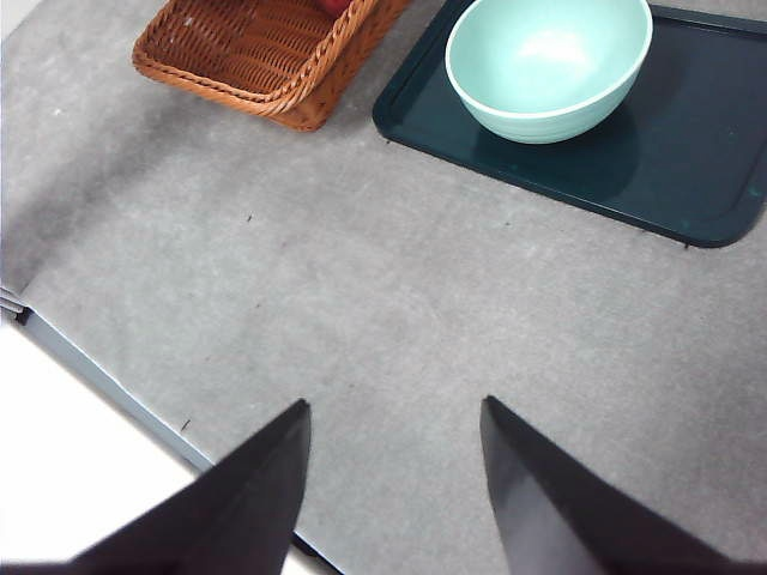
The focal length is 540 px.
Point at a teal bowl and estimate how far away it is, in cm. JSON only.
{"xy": [542, 68], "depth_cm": 38.3}
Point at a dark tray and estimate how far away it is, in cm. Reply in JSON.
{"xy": [672, 167], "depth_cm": 32.8}
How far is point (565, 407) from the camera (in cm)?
29.3
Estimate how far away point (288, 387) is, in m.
0.347
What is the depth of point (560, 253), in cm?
33.1
